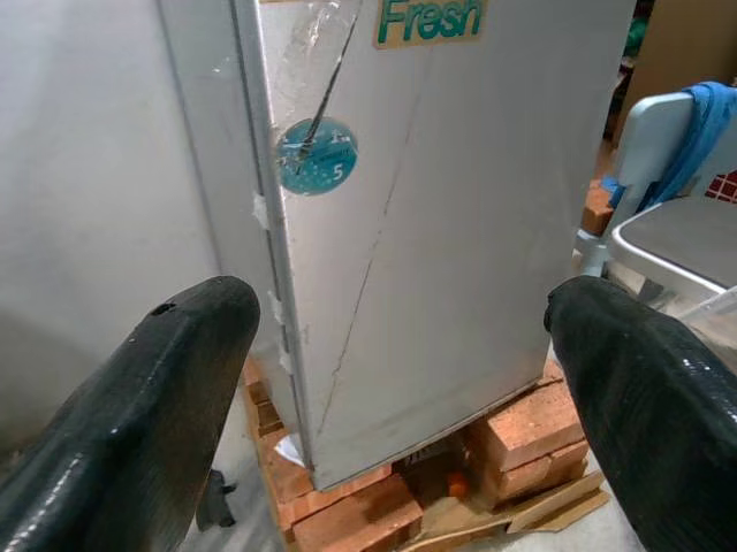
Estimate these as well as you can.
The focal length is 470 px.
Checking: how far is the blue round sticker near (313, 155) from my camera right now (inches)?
16.1 inches
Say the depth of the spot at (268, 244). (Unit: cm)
47.3 centimeters
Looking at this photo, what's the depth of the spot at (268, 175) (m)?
0.407 meters
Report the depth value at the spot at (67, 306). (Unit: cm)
88.5 centimeters
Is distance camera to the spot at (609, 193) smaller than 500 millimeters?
no
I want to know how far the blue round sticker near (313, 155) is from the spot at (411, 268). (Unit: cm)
18.8 centimeters
